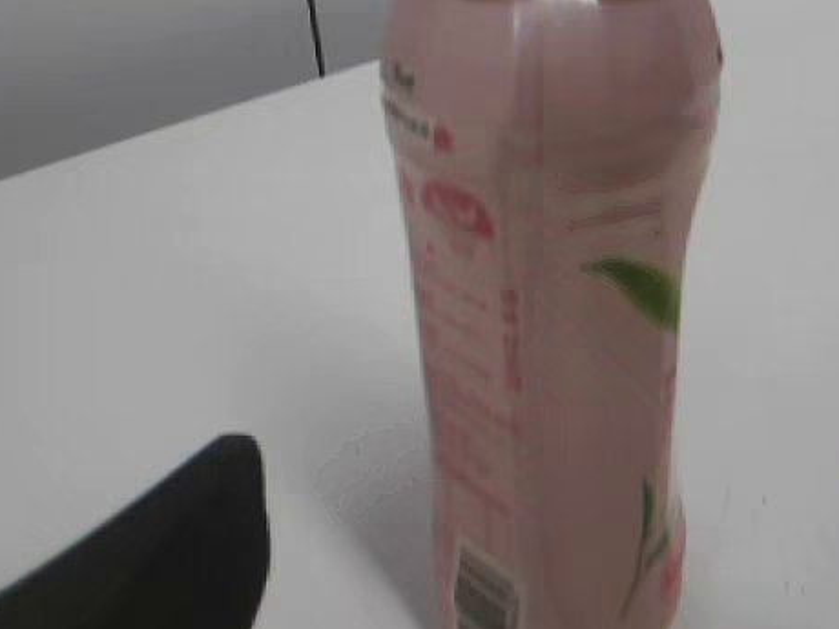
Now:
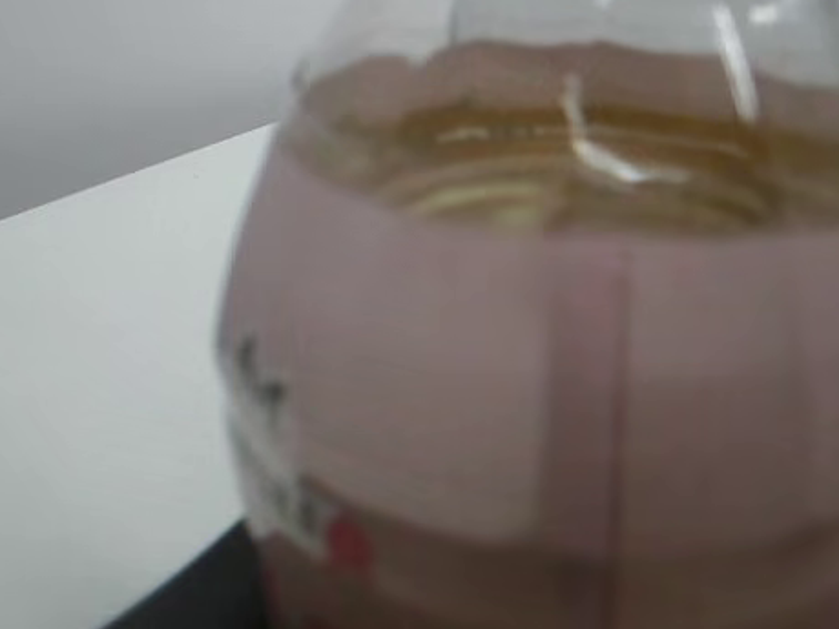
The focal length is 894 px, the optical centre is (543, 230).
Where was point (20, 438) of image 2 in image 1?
hidden
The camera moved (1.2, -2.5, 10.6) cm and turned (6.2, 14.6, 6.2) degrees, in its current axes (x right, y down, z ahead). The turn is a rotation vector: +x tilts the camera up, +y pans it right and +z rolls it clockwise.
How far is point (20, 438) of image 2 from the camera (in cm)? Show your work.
Same point in image 1: hidden, so can't triangulate
Estimated depth ≈ 28.4 cm
